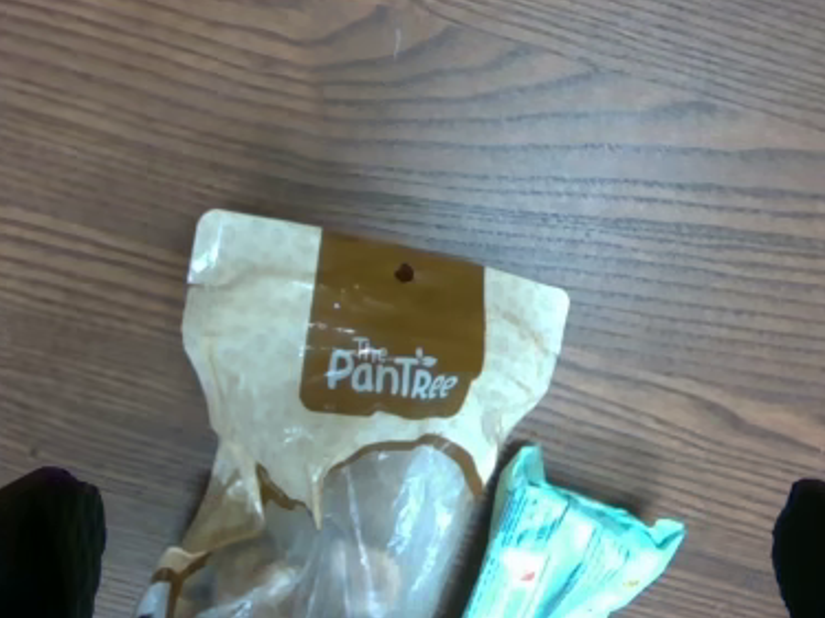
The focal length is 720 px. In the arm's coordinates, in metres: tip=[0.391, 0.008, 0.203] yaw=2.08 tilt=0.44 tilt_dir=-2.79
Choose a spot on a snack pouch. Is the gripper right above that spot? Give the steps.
Snack pouch: pixel (372, 346)
Spot straight below the gripper: (395, 346)
Offset right in the picture ≈ -0.008 m
Offset up in the picture ≈ 0.000 m
Picture right, in the arm's axes = (cos(yaw), sin(yaw)) = (cos(2.08), sin(2.08)) = (-0.487, 0.873)
Picture up, in the arm's axes = (-sin(yaw), cos(yaw)) = (-0.873, -0.487)
Move = offset right × picture right + offset up × picture up = -0.008 × (-0.487, 0.873) + 0.000 × (-0.873, -0.487) = (0.004, -0.007) m
Target = tip + move = (0.391, 0.008) + (0.004, -0.007) = (0.395, 0.001) m
Length of the move = √(0.004² + (-0.007)²) = 0.008 m
Lined up (within 0.02 m)? 0.008 < 0.02, so yes
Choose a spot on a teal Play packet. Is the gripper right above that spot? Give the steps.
Teal Play packet: pixel (577, 555)
Spot straight below the gripper: (395, 346)
Offset right in the picture ≈ 0.072 m
Offset up in the picture ≈ -0.085 m
Picture right, in the arm's axes = (cos(yaw), sin(yaw)) = (cos(2.08), sin(2.08)) = (-0.487, 0.873)
Picture up, in the arm's axes = (-sin(yaw), cos(yaw)) = (-0.873, -0.487)
Move = offset right × picture right + offset up × picture up = 0.072 × (-0.487, 0.873) + (-0.085) × (-0.873, -0.487) = (0.039, 0.104) m
Target = tip + move = (0.391, 0.008) + (0.039, 0.104) = (0.430, 0.112) m
Length of the move = √(0.039² + 0.104²) = 0.111 m
Lined up (within 0.02 m)? 0.111 ≥ 0.02, so no
